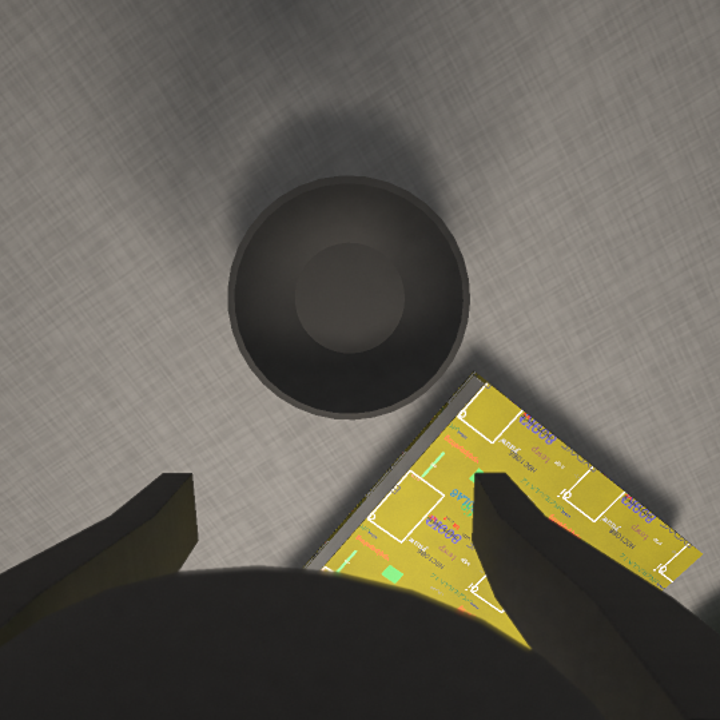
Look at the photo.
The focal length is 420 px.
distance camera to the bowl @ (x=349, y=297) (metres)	0.211
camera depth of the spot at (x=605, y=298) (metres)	0.217
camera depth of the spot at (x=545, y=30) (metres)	0.190
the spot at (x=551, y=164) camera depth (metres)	0.202
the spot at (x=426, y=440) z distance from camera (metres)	0.221
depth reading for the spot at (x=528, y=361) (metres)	0.223
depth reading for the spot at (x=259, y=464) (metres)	0.235
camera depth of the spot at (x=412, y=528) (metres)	0.219
